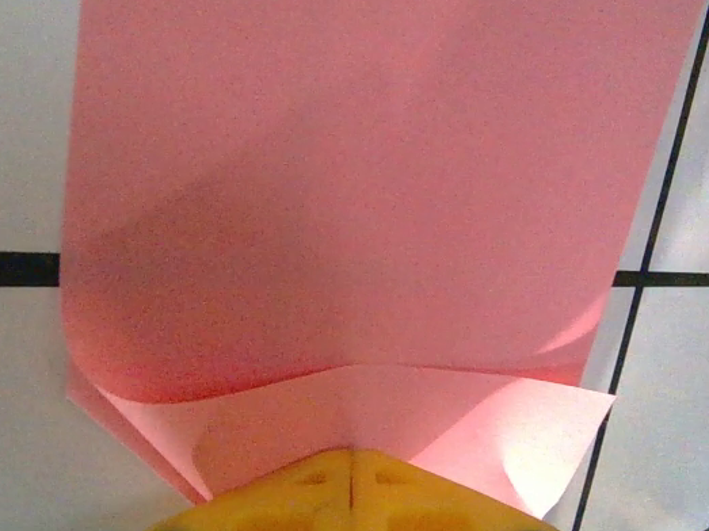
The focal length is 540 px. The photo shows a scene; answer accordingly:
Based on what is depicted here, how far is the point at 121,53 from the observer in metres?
0.060

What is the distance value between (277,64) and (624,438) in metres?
0.140

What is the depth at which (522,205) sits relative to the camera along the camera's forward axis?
0.341 ft

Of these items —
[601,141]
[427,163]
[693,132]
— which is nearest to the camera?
[427,163]

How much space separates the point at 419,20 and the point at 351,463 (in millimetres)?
68

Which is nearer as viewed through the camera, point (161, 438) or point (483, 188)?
point (161, 438)

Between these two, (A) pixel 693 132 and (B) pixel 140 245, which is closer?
(B) pixel 140 245

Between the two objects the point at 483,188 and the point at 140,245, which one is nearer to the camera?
the point at 140,245

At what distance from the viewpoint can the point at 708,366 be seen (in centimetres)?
17.2

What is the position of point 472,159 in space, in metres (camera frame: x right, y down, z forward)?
(0.020, -0.018, 0.094)

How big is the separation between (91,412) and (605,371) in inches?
4.72

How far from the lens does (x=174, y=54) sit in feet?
0.207

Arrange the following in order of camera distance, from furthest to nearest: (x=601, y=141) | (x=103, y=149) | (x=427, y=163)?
(x=601, y=141) → (x=427, y=163) → (x=103, y=149)

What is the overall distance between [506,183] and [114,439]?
77mm

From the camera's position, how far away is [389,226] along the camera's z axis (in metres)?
0.087

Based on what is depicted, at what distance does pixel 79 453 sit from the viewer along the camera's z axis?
6.7 cm

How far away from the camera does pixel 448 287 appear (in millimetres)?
98

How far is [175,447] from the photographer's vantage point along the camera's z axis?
0.074m

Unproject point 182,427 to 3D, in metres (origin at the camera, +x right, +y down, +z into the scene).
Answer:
(-0.024, 0.023, 0.074)

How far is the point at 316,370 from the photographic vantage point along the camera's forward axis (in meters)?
0.085

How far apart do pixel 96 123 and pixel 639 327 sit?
0.443ft

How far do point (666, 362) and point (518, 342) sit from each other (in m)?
0.070

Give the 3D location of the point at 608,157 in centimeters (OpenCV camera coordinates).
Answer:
(5.4, -2.3, 11.6)
